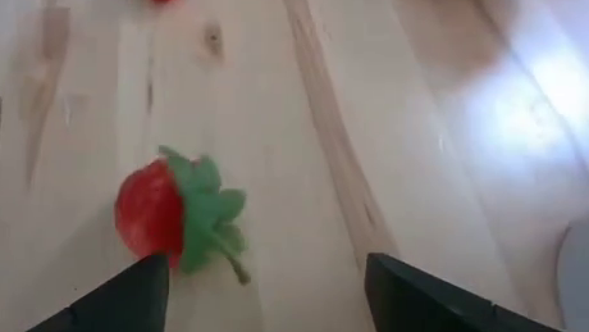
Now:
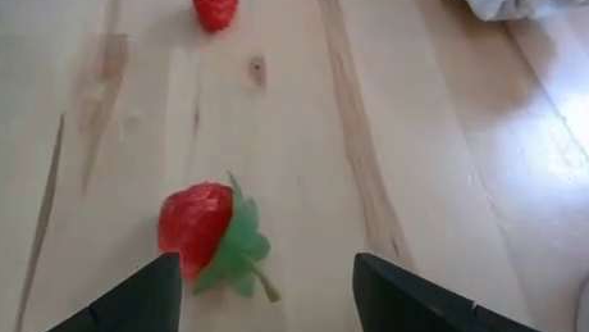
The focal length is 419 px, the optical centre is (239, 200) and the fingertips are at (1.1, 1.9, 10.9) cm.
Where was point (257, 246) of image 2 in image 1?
[223, 224]
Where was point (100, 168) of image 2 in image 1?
[46, 155]
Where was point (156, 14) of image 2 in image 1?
out of view
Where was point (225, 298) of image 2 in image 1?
[192, 282]
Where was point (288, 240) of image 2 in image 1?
[257, 215]
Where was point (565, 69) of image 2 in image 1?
[529, 26]
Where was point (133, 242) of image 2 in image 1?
[90, 231]
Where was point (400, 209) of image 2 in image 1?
[372, 176]
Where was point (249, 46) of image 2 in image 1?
[203, 15]
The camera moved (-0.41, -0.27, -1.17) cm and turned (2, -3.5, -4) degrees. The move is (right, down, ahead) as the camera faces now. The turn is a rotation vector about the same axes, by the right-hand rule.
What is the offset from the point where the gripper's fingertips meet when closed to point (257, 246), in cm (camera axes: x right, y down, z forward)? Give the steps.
In image 1: (223, 224)
Lens distortion: small
With the camera's turn undone = (223, 224) rotated by (-2, 3.5, 4) degrees = (246, 238)
Disparity in x = 246 − 257 = -11 px
Pixels from centre = 246 − 239 = 7 px
Depth = (focal length × move right − pixels from centre × move ahead) ÷ disparity = (419 × (-0.41) − 7 × (-1.17)) ÷ (-11) = (-171.79 − (-8.19)) ÷ (-11) = -163.6 ÷ (-11) = 14.9 cm
Right of the camera = (x − centre x) × depth ÷ focal length = (257 − 239) × 14.9 ÷ 419 = 0.6 cm
Down from the camera = (y − centre y) × depth ÷ focal length = (246 − 200) × 14.9 ÷ 419 = 1.6 cm
Offset = (right, down, depth) − fingertips = (0.6, 1.6, 14.9) − (1.1, 1.9, 10.9) = (-0.5, -0.3, 4.0) cm
Between the fingers? no
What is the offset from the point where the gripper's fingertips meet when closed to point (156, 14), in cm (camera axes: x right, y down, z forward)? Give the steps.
In image 1: out of view, so can't triangulate
Estimated depth ≈ 21.2 cm
Right of the camera = (x − centre x) × depth ÷ focal length = (156 − 239) × 21.2 ÷ 419 = -4.2 cm
Down from the camera = (y − centre y) × depth ÷ focal length = (14 − 200) × 21.2 ÷ 419 = -9.4 cm
Offset = (right, down, depth) − fingertips = (-4.2, -9.4, 21.2) − (1.1, 1.9, 10.9) = (-5.3, -11.3, 10.3) cm
Between the fingers? no
